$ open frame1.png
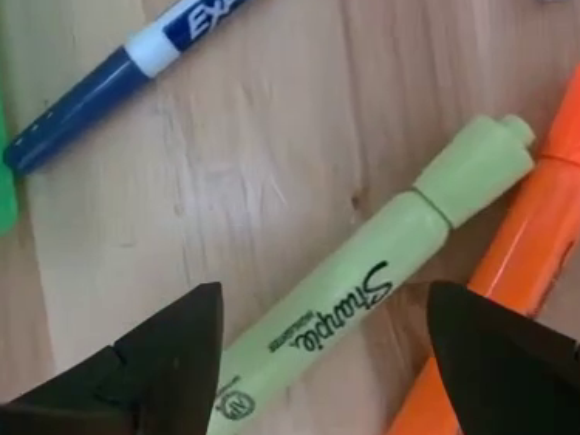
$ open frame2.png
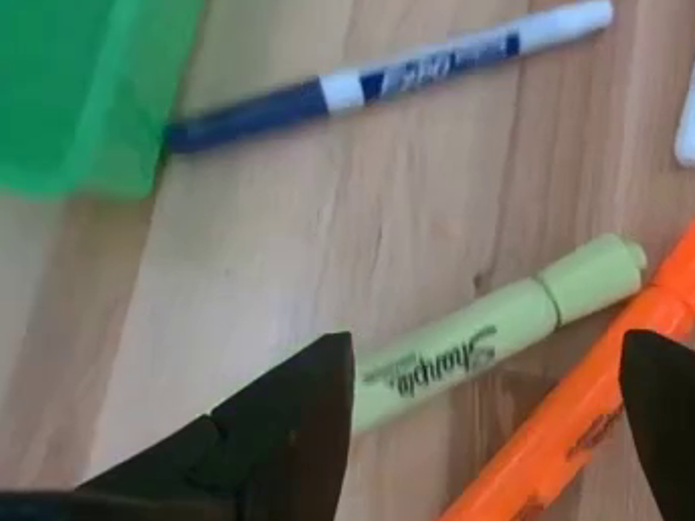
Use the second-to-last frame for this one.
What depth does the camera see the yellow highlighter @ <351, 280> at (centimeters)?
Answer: 12 cm
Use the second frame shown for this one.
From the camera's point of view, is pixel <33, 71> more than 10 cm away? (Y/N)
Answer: Y
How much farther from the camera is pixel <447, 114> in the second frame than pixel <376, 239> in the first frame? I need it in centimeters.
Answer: 7 cm
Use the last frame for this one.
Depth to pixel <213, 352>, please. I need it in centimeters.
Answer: 19 cm
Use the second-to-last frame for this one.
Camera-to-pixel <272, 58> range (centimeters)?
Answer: 14 cm
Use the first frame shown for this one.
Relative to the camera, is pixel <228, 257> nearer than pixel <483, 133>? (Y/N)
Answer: N
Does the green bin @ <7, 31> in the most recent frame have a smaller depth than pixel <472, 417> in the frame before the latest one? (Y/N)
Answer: N
